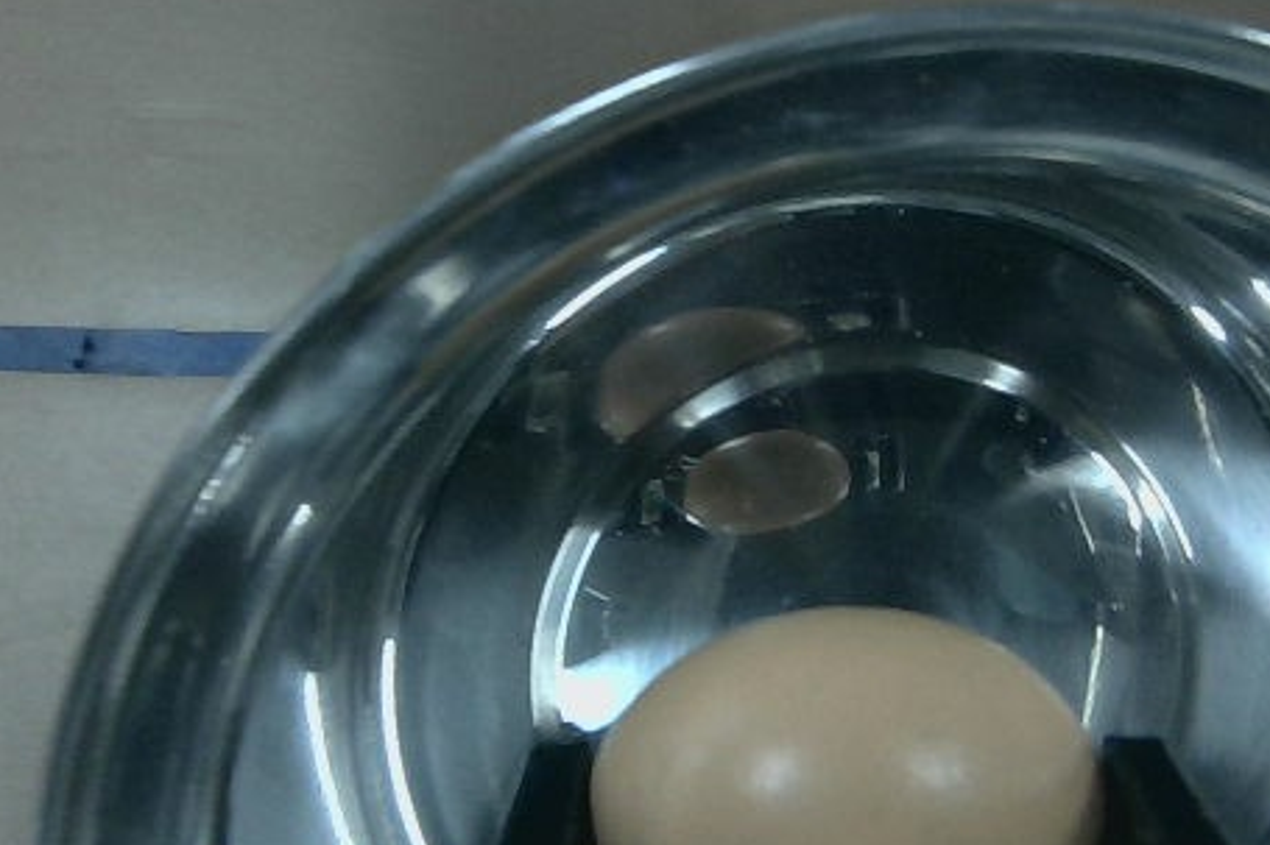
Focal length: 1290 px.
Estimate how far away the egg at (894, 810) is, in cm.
14.0
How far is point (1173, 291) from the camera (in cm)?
23.0
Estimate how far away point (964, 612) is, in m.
0.252
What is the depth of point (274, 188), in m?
0.278
